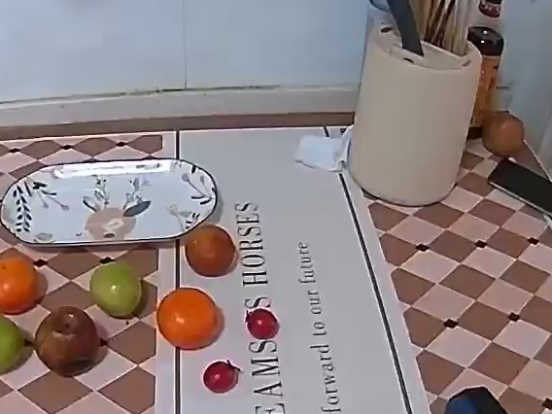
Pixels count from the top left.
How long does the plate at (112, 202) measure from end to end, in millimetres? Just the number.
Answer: 289
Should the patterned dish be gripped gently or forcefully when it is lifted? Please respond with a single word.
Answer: Gently
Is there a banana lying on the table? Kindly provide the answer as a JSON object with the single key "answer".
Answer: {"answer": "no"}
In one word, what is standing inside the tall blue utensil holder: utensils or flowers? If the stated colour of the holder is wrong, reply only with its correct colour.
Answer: Beige
